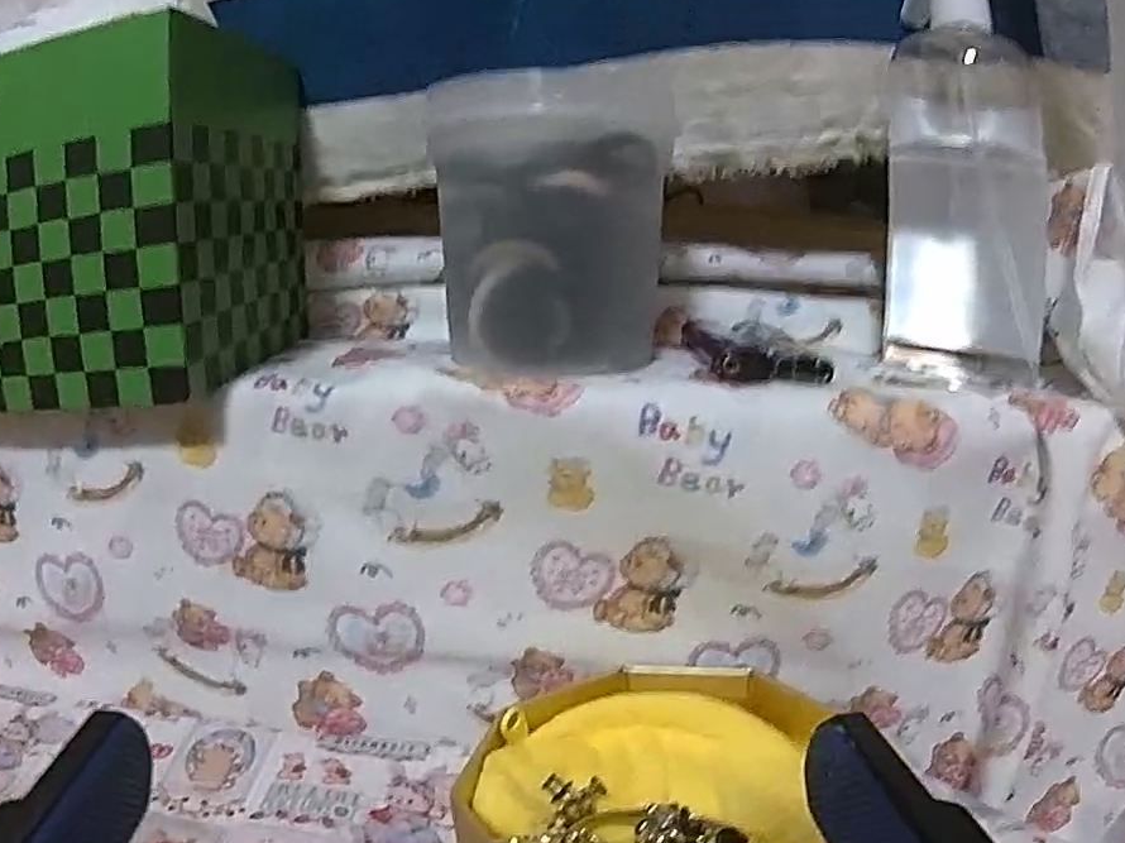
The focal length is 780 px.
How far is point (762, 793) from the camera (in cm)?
22.0
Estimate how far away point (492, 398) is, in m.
0.250
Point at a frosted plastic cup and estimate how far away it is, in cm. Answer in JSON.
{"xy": [553, 162], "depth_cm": 23.8}
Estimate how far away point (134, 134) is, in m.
0.209
